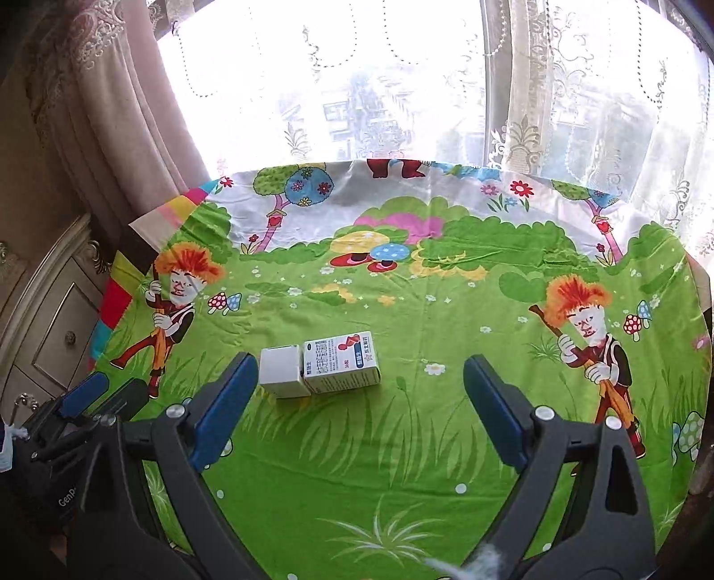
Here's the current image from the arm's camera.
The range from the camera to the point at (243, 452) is 217 millimetres.
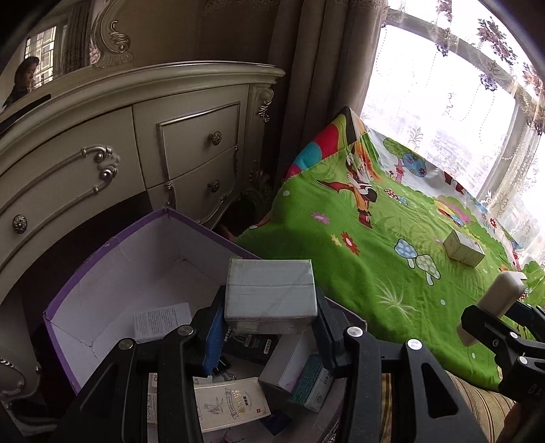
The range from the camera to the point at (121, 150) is 233 millimetres.
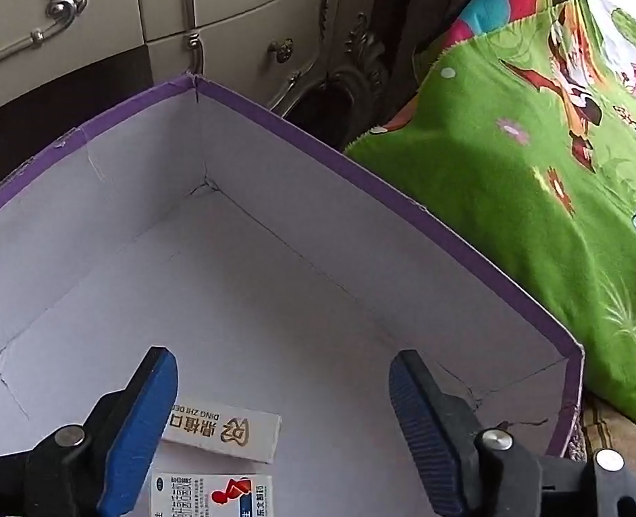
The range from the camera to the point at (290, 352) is 280 millimetres.
